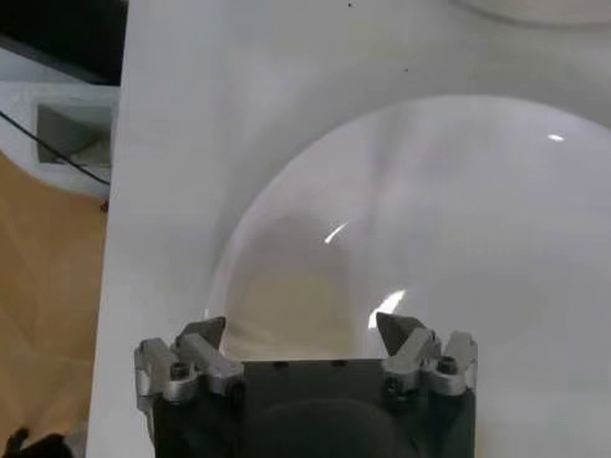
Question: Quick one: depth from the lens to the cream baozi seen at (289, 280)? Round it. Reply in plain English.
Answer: From where the picture was taken, the cream baozi seen at (289, 280) is about 10 inches away.

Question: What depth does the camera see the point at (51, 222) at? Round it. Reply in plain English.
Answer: From where the picture was taken, the point at (51, 222) is about 43 inches away.

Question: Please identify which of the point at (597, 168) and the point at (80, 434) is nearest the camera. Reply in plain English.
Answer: Of the point at (597, 168) and the point at (80, 434), the camera is closer to the point at (597, 168).

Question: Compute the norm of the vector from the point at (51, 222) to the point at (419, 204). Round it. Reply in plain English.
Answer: A string stretched from the point at (51, 222) to the point at (419, 204) would measure 44 inches.

